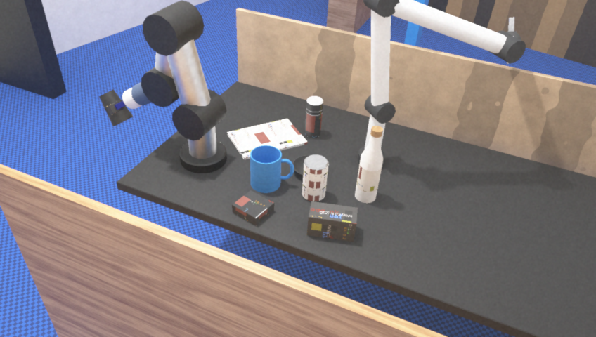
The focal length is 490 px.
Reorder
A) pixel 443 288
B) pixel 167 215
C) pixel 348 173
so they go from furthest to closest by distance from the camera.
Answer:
pixel 167 215 > pixel 348 173 > pixel 443 288

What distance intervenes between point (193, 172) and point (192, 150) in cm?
6.4

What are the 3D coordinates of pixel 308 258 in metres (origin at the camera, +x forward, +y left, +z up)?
(1.240, -0.028, -0.226)

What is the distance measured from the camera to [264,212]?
130.0 centimetres

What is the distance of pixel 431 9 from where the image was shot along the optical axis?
1213 mm

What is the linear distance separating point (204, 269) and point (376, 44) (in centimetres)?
73.0

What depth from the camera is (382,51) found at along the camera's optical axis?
1.271 meters

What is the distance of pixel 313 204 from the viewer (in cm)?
127.0

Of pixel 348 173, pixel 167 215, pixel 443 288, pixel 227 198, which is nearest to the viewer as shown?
pixel 443 288

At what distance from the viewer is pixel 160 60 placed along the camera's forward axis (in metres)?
1.305

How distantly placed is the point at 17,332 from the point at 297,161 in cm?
121.4

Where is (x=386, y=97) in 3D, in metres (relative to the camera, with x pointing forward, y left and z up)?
(1.374, -0.249, 0.200)

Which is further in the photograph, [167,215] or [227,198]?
[167,215]

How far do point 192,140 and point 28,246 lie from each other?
1.600ft

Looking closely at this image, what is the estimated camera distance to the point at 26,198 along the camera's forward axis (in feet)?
3.303

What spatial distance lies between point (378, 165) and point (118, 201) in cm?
149.1

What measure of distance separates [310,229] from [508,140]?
2.602ft

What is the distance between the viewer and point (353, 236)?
1.251 metres

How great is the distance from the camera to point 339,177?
4.813ft

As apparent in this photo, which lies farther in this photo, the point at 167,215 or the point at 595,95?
the point at 167,215

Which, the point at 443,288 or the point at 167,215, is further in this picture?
the point at 167,215

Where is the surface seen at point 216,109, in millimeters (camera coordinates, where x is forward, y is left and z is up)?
(1384, 231, 167)

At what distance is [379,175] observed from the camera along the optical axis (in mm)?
1336
